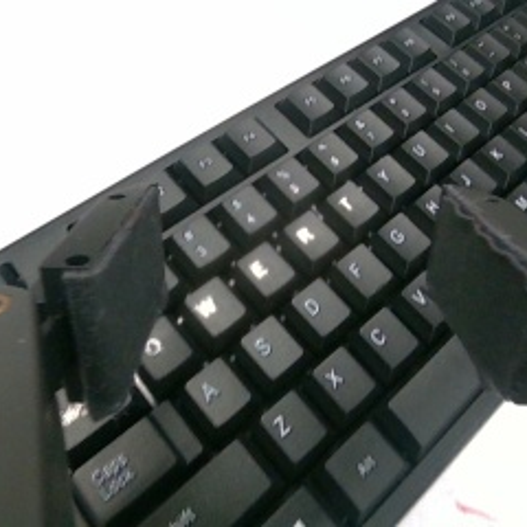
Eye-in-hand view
### Can I get the width of the key near (363, 468) in centimeters? Round it. Spell it out.
two centimetres

